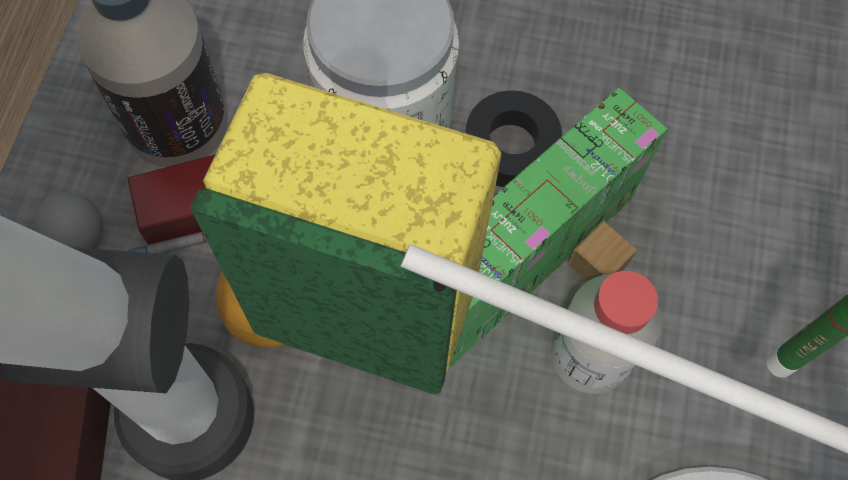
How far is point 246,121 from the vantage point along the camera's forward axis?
8.75 inches

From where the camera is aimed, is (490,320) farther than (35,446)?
Yes

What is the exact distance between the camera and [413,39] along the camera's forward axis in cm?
51.1

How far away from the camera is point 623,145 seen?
525 millimetres

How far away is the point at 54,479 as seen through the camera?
0.501 meters

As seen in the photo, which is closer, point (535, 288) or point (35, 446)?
point (35, 446)

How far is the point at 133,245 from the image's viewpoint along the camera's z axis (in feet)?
1.967

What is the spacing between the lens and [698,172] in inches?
24.70

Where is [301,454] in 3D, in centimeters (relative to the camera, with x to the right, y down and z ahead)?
(-7.1, 12.4, 55.2)

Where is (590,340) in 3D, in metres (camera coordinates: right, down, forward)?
(0.035, 0.021, 0.199)

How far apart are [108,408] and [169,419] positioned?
0.350 feet

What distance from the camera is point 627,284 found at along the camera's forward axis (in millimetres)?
487

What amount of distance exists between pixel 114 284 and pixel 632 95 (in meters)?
0.411

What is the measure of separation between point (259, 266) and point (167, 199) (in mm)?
366

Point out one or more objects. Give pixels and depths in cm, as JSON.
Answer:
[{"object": "cube", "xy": [601, 253], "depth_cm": 57.4}]

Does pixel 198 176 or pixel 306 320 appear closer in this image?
pixel 306 320

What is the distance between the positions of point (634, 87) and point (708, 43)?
0.066 metres

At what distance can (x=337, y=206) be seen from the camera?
0.703ft
